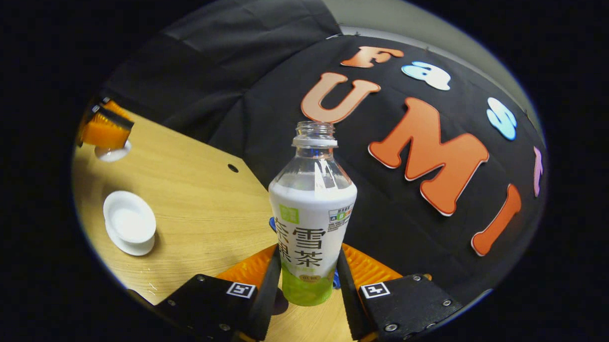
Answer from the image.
- camera distance difference point (242, 196) vs point (178, 190): 19.8 centimeters
- camera distance difference point (259, 118) vs point (329, 118): 16.5 centimeters
- camera distance difference point (376, 66) vs point (297, 169): 43.5 centimeters
- depth reading for point (269, 142): 66.8 centimeters
- Euclidean distance point (329, 118) to point (297, 169): 51.3 centimeters
- 3D dist point (269, 142) to point (242, 196): 29.5 centimeters
